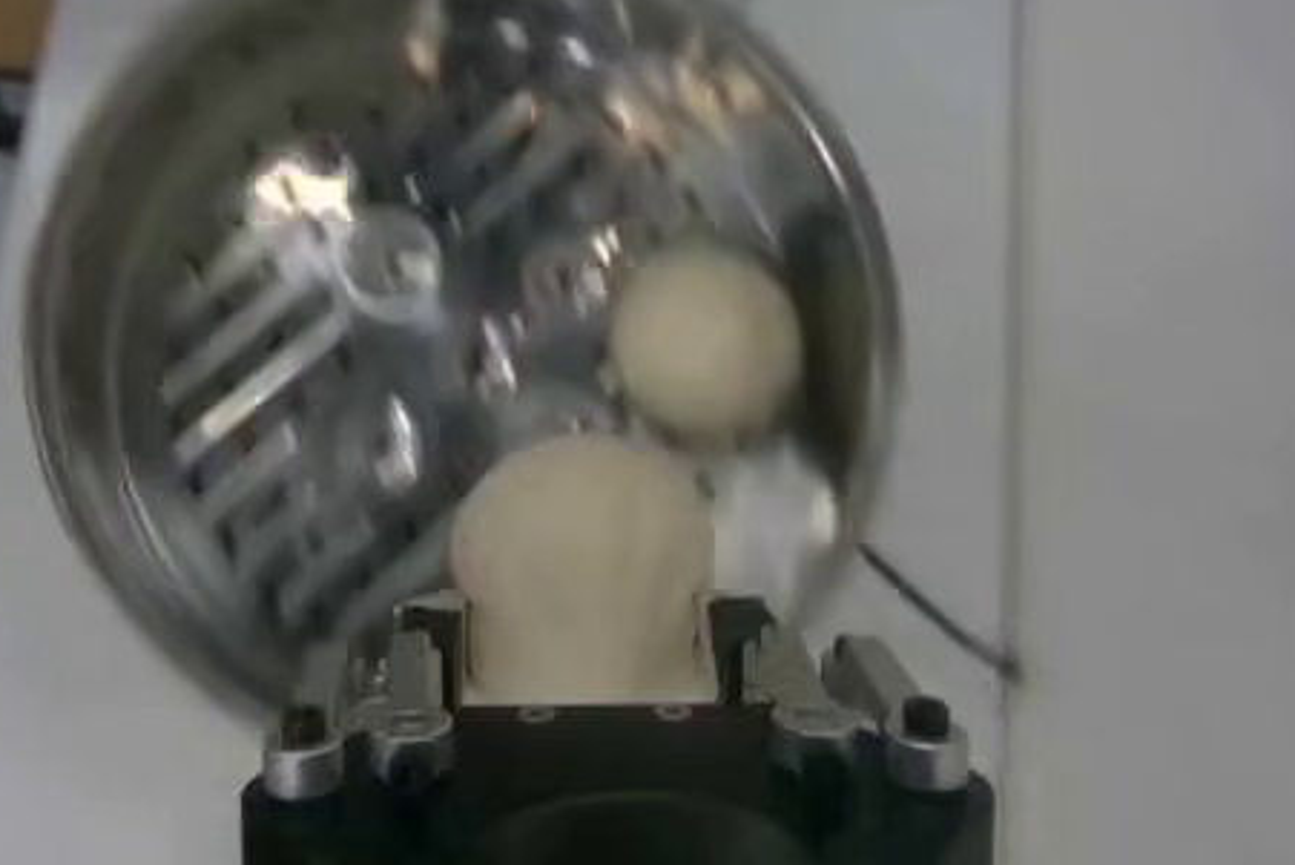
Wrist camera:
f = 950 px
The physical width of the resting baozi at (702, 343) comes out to 0.08 m.
